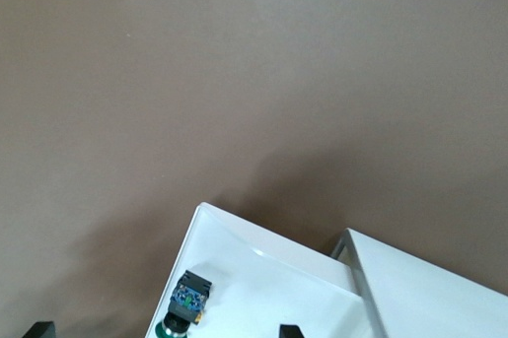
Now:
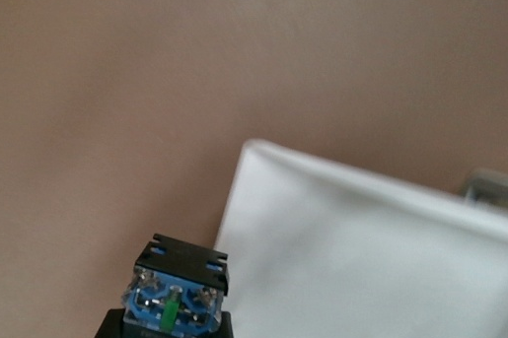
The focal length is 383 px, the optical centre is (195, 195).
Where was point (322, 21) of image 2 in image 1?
[261, 122]
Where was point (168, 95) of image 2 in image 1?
[161, 152]
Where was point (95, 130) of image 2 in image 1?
[112, 167]
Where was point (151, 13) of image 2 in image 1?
[155, 100]
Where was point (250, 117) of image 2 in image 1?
[212, 173]
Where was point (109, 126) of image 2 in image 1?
[122, 166]
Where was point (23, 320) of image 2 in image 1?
[51, 282]
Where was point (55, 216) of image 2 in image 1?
[80, 217]
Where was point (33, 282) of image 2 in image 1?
[61, 258]
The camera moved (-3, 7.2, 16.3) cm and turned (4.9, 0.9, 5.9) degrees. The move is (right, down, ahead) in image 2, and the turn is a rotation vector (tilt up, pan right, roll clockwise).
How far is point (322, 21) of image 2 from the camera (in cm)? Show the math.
Match in image 1: (261, 122)
Lens distortion: small
Without the rotation = (261, 122) rotated by (-4.9, -0.9, -5.9) degrees = (248, 150)
Disparity in y = 150 - 21 = 129 px
Pixels from centre = 150 - 195 = -45 px
Depth = (focal length * move down - pixels from centre * move ahead) / disparity = (383 * 7.2 - (-45) * 16.3) / 129 = (2757.6 - (-733.5)) / 129 = 3491.1 / 129 = 27.1 cm
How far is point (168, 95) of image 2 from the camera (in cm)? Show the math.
Match in image 1: (161, 152)
Lens distortion: small
Without the rotation = (161, 152) rotated by (-4.9, -0.9, -5.9) degrees = (153, 189)
Disparity in y = 189 - 95 = 94 px
Pixels from centre = 189 - 195 = -6 px
Depth = (focal length * move down - pixels from centre * move ahead) / disparity = (383 * 7.2 - (-6) * 16.3) / 94 = (2757.6 - (-97.8)) / 94 = 2855.4 / 94 = 30.4 cm
